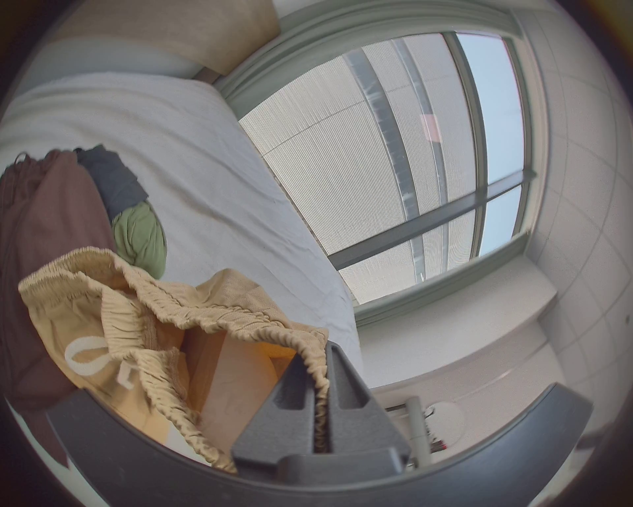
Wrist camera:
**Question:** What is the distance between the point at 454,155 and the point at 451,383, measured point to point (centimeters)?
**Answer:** about 270.1 centimeters

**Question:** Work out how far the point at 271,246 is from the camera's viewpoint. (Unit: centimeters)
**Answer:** about 63.5 centimeters

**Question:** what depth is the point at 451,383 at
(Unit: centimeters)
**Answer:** about 156.3 centimeters

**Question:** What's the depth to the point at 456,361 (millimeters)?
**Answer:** about 1384 millimeters

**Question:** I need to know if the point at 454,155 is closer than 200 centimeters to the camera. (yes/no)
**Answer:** yes

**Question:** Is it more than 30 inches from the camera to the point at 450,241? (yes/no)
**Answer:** yes

